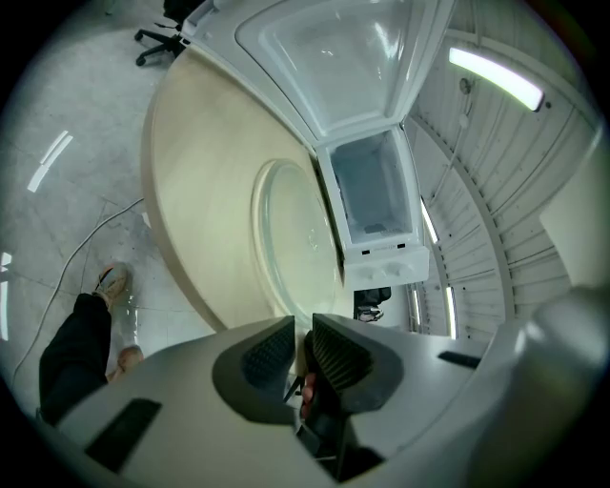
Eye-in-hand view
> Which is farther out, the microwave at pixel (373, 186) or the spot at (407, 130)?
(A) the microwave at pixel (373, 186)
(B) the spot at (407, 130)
B
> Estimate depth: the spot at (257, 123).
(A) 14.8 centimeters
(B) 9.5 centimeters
A
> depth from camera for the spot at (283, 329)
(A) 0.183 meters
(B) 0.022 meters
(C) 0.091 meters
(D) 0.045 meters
C
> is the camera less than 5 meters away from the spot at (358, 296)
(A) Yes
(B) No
A
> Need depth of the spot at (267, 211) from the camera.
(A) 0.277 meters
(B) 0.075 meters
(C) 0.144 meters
C
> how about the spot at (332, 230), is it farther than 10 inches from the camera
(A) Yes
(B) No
A
